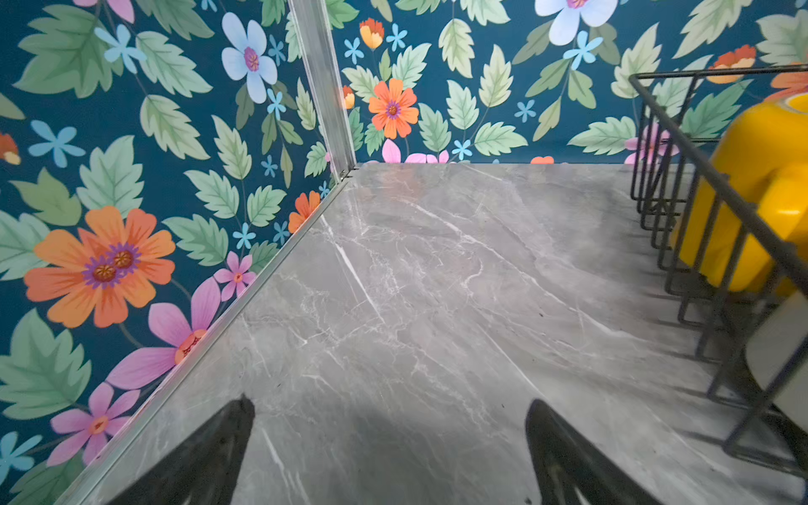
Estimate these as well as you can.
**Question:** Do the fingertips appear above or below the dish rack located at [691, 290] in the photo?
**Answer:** Below.

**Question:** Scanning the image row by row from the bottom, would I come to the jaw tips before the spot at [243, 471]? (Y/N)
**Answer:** N.

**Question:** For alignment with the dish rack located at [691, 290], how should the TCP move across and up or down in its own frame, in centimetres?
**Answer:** right: 21.4, then down: 2.0

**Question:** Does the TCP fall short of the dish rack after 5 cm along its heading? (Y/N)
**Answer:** Y.

